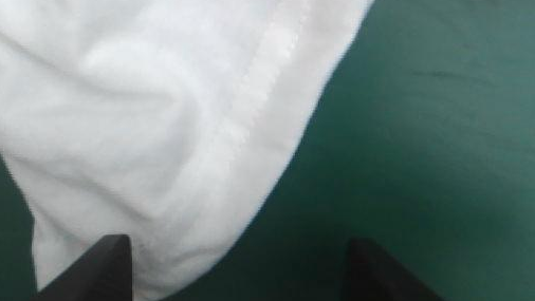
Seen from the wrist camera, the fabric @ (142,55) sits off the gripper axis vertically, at 0.05 meters up.
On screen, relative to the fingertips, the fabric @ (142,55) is higher.
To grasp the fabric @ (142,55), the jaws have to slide left.
